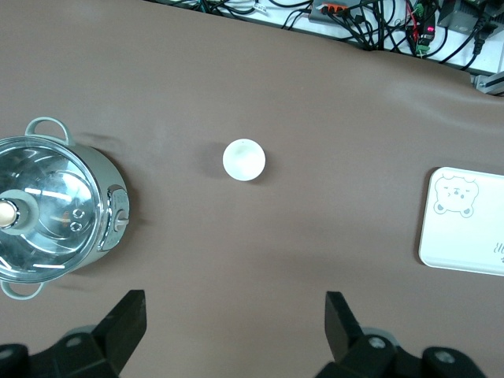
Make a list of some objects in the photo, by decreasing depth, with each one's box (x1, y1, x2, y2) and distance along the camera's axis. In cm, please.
1. white rectangular tray: [419, 167, 504, 276], 67.1 cm
2. white round cup: [223, 139, 265, 181], 57.2 cm
3. white electric pot: [0, 117, 129, 299], 55.4 cm

